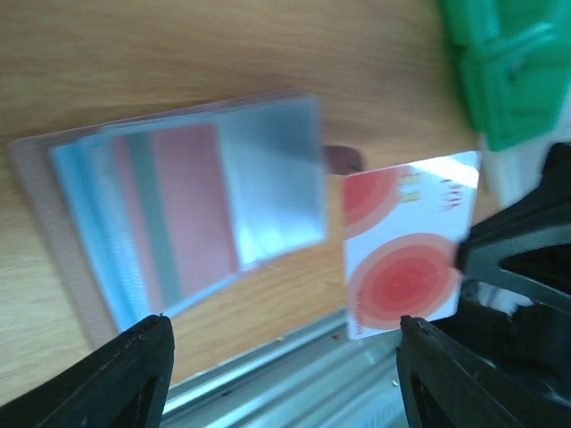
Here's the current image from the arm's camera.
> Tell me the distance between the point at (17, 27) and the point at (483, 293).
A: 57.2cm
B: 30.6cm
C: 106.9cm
A
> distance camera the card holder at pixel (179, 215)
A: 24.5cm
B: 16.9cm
B
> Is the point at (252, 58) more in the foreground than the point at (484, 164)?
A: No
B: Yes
B
